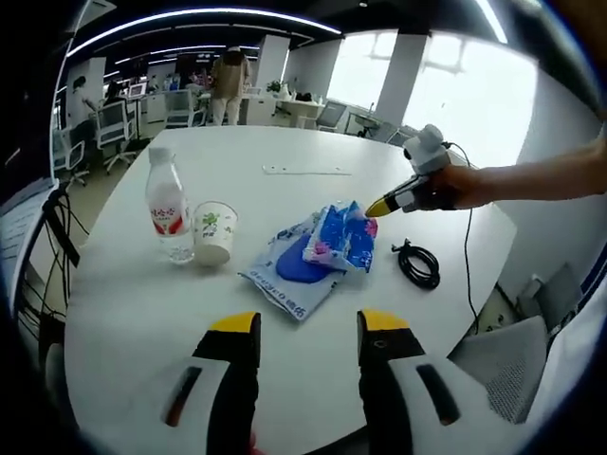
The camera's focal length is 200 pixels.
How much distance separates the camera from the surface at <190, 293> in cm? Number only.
22.2
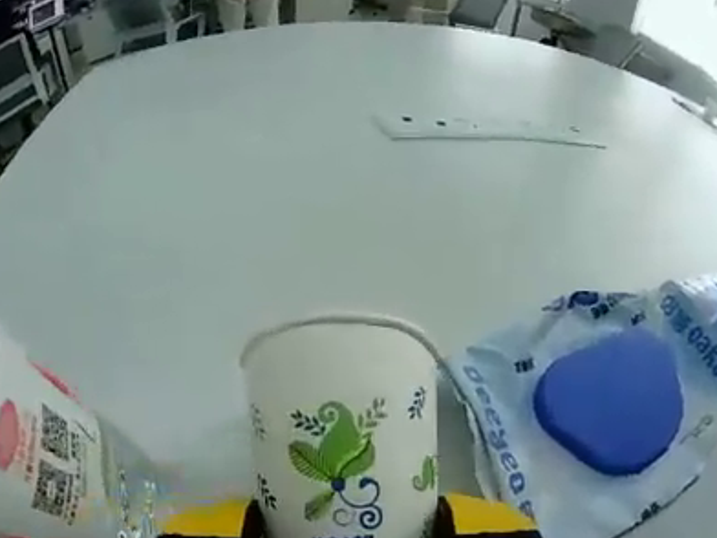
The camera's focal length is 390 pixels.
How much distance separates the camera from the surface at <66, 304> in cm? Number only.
19.0
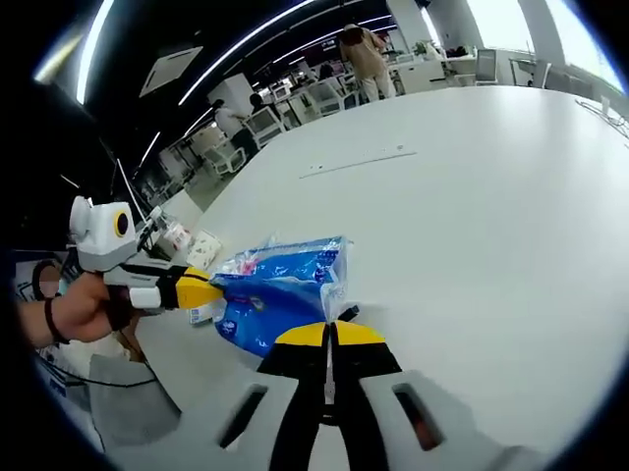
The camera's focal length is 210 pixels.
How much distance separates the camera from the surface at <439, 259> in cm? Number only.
20.3
